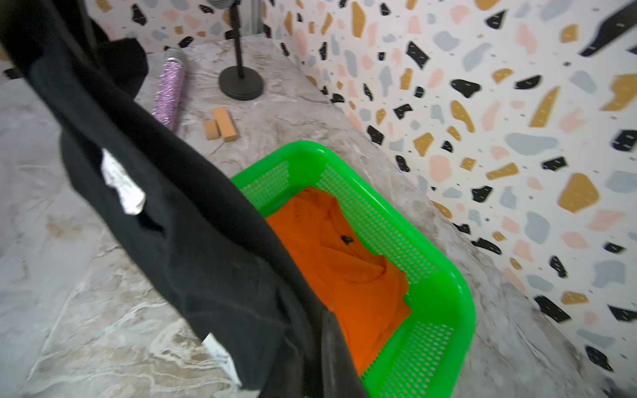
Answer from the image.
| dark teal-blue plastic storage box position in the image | Dark teal-blue plastic storage box not found |
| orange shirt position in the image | (344, 268) |
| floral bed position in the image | Floral bed not found |
